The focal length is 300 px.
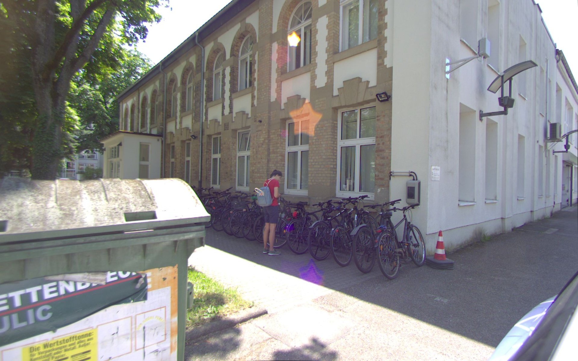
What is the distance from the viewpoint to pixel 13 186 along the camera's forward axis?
1.35m

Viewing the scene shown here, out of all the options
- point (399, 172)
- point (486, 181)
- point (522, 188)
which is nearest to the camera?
point (399, 172)

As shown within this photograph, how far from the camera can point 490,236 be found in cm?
821

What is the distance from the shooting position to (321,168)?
26.2 ft

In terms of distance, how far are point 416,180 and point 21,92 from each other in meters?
13.4

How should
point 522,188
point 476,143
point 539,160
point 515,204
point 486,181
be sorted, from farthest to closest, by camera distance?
1. point 539,160
2. point 522,188
3. point 515,204
4. point 486,181
5. point 476,143

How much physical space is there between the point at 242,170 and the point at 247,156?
3.01 ft

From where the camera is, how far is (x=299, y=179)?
355 inches

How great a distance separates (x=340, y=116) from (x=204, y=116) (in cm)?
748

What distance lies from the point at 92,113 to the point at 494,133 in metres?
32.6

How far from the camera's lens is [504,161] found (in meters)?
9.25

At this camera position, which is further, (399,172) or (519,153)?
(519,153)

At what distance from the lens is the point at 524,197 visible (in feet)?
36.1

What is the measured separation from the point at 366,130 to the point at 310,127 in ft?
4.96

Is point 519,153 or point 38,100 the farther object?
point 519,153

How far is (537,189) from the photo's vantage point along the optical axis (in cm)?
1215

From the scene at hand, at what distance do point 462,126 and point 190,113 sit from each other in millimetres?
11541

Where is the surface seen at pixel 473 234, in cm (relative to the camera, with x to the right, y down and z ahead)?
(469, 138, 744)

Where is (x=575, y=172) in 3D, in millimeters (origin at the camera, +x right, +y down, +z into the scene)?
(22928, -324, 23587)

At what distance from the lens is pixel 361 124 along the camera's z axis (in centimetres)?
791

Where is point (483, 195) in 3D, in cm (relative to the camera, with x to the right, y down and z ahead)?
(605, 55, 911)

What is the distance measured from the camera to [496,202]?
8.75m

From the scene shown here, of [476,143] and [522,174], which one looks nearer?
[476,143]
